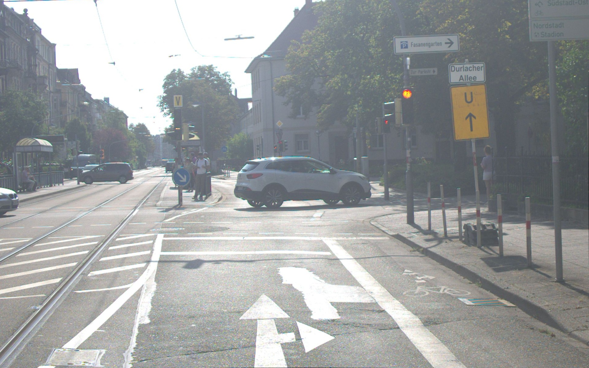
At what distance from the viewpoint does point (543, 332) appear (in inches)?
386

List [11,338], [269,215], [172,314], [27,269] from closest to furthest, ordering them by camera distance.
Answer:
[11,338]
[172,314]
[27,269]
[269,215]

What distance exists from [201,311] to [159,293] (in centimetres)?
141

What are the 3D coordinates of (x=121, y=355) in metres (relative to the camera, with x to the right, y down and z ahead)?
(-1.37, 1.39, 8.42)

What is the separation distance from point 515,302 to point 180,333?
4138 mm

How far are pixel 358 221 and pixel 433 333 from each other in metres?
15.9

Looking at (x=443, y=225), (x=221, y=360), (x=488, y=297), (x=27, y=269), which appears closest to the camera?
(x=221, y=360)

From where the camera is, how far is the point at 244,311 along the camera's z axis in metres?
10.9

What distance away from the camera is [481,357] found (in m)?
8.56

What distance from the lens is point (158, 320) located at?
10402mm

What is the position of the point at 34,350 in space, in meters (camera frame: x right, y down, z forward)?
(-2.08, 1.37, 8.48)

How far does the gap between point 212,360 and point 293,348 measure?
826mm

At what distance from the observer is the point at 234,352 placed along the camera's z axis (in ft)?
28.4

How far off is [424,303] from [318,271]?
3.38 metres

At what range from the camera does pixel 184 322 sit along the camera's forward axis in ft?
33.1

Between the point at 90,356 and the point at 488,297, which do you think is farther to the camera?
the point at 488,297

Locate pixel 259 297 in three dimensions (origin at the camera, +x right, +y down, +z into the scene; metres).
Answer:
(-0.37, 1.31, 11.86)

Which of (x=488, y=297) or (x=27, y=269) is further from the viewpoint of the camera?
(x=27, y=269)

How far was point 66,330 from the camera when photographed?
957cm

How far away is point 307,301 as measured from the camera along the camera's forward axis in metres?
11.5

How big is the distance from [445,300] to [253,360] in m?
4.07

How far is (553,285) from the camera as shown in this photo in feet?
39.3

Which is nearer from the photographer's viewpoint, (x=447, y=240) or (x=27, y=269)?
(x=27, y=269)
